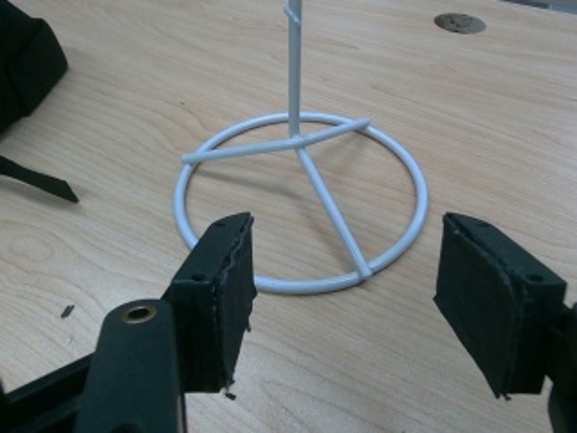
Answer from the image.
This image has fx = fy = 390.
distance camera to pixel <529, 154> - 9.1 inches
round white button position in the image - not in view
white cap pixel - not in the image
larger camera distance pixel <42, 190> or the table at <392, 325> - pixel <42, 190>
